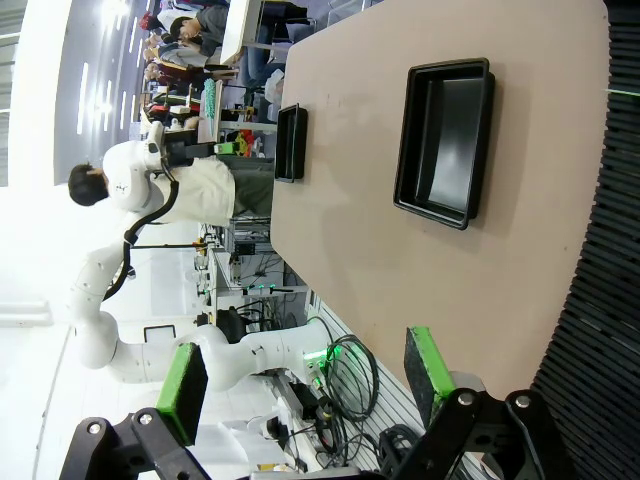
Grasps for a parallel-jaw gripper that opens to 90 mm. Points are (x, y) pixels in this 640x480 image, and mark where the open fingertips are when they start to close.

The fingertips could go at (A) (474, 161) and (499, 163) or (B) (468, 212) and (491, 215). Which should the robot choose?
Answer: A

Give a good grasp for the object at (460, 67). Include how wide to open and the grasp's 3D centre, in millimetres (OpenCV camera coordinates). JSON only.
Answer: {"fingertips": [[459, 95], [467, 47]], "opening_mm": 63, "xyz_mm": [169, -211, 375]}

